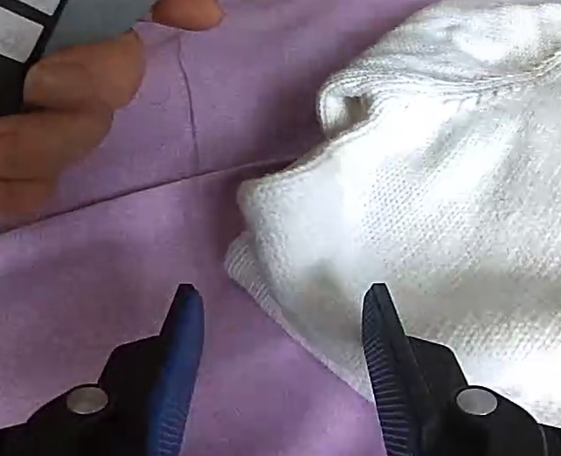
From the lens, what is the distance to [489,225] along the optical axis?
144 mm

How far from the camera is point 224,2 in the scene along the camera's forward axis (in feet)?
0.965

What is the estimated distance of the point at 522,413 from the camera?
0.075 meters

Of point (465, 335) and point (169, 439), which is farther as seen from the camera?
point (465, 335)

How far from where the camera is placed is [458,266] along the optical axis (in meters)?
0.140

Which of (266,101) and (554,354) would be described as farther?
(266,101)

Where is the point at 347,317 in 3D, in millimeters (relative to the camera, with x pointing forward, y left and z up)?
(143, -18, -24)

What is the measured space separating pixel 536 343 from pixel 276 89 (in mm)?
160

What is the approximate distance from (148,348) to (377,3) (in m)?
0.248

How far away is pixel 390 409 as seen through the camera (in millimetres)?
91

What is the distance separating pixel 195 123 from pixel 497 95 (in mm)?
121

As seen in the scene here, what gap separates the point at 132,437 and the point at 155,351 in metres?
0.022

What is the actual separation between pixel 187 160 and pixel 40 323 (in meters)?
0.084

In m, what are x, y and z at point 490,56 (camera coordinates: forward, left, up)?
(0.204, -0.089, 0.070)

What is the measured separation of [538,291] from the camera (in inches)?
4.97

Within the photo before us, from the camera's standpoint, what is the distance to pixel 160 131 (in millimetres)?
215

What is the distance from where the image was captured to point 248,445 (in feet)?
0.468

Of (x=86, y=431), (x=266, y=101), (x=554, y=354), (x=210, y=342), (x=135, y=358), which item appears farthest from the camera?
(x=266, y=101)

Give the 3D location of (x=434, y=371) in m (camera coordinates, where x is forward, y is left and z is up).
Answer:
(0.090, -0.027, -0.026)

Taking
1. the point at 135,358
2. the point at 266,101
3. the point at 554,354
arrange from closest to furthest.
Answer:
the point at 135,358 < the point at 554,354 < the point at 266,101

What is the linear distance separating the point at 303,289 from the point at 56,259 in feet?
0.287

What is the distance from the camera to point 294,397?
0.152m

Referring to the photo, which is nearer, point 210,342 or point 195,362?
point 195,362
